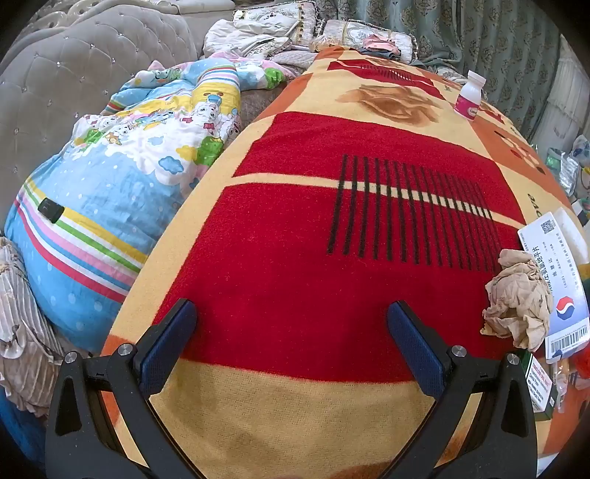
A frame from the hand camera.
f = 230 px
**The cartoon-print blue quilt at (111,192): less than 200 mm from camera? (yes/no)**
No.

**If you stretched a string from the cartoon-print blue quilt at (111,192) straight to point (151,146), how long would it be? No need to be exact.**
That's roughly 130 mm.

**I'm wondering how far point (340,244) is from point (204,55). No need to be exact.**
~1434 mm

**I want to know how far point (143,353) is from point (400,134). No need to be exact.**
Looks like 289 mm.

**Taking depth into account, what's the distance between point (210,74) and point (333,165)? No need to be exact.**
The distance is about 571 mm.

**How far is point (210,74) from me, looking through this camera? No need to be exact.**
I'd estimate 480 mm.

